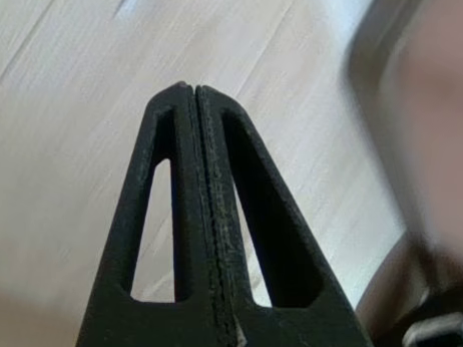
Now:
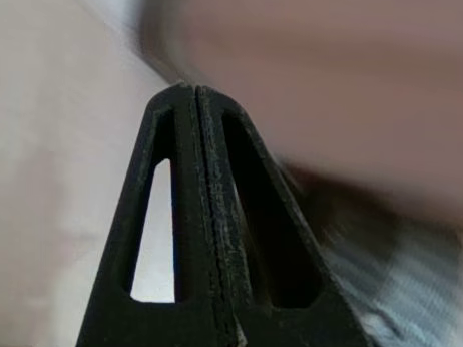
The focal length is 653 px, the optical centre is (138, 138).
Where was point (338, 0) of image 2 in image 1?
out of view
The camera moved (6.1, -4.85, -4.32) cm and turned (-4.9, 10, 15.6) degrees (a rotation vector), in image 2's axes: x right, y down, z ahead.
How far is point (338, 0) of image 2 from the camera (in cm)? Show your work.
In image 1: out of view, so can't triangulate
Depth by eye ≈ 52.8 cm
